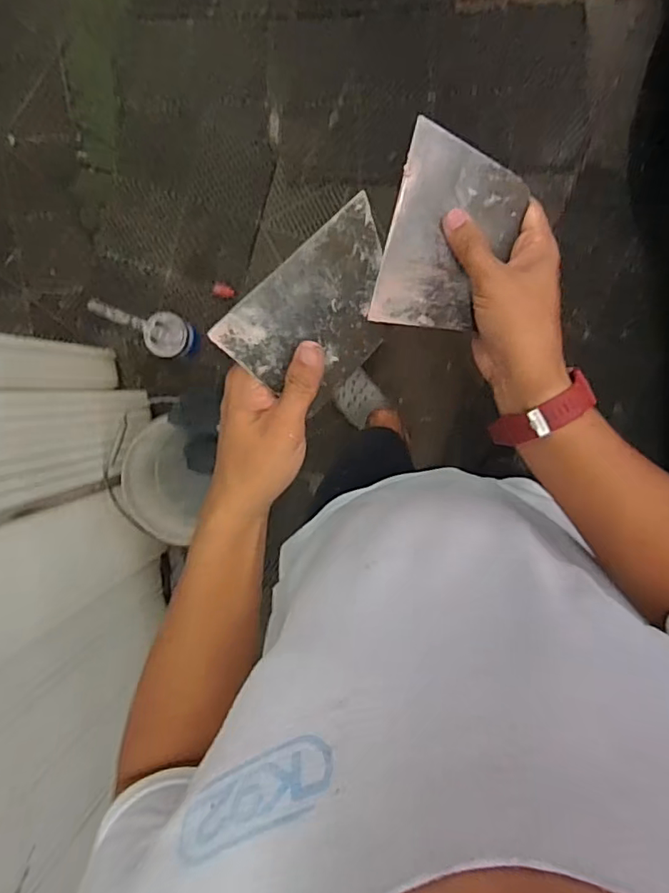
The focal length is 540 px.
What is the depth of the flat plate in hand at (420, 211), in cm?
41.0
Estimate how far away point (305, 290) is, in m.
0.382
